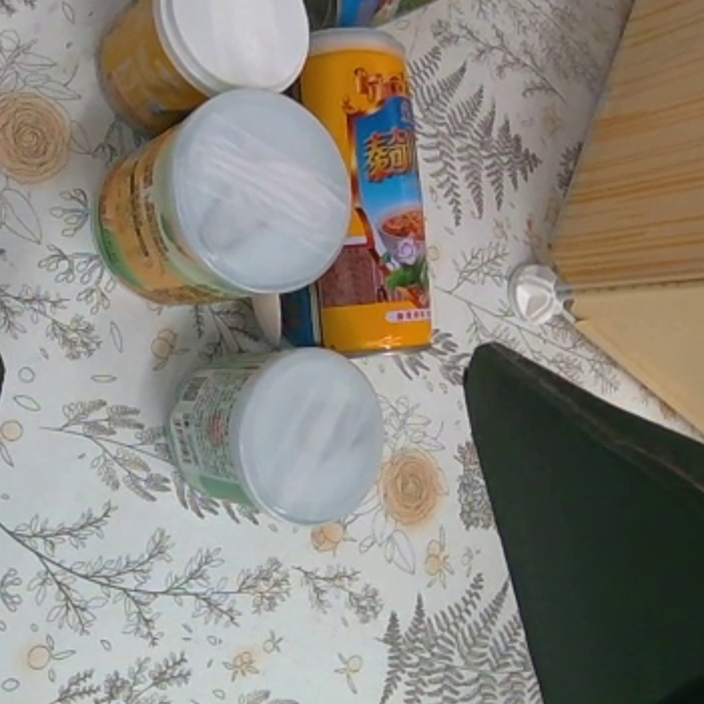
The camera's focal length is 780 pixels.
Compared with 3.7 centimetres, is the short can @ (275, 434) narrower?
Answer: nope
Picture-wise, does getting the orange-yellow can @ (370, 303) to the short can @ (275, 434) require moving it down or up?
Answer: down
